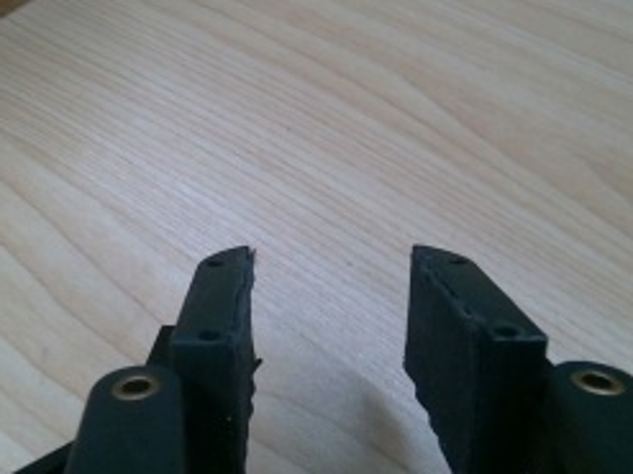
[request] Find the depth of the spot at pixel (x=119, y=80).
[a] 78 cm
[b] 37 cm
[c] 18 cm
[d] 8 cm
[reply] [c] 18 cm
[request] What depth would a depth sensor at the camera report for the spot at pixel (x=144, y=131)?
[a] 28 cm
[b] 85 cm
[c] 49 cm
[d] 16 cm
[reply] [d] 16 cm
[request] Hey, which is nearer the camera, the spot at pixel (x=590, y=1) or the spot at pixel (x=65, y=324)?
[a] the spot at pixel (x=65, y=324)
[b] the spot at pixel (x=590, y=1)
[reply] [a] the spot at pixel (x=65, y=324)
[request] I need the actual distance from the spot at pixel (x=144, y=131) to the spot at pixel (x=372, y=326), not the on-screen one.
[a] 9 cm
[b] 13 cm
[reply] [a] 9 cm
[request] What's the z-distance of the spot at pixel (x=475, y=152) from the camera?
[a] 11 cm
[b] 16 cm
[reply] [b] 16 cm
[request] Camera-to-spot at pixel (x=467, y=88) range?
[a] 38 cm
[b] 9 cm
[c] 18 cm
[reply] [c] 18 cm
